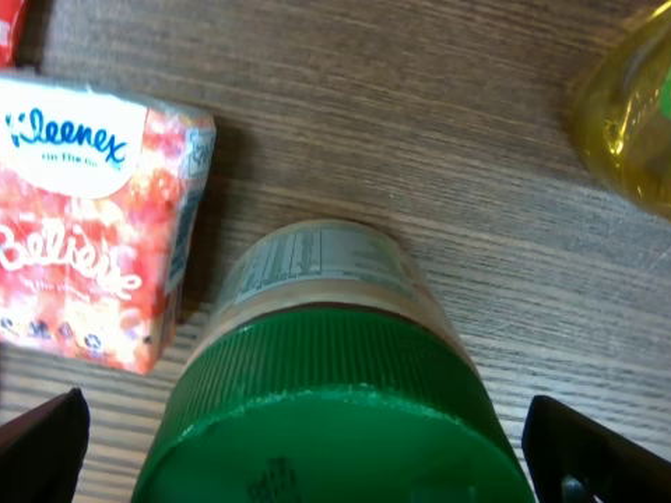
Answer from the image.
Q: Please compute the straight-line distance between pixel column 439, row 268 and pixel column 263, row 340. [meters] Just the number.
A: 0.09
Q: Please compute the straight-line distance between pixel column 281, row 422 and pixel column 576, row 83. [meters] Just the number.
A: 0.12
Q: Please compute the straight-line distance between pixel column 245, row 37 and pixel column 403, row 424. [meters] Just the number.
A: 0.11
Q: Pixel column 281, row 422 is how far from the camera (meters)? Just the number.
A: 0.06
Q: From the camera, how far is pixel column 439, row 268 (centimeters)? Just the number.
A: 15
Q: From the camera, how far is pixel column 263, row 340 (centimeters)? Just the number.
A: 7
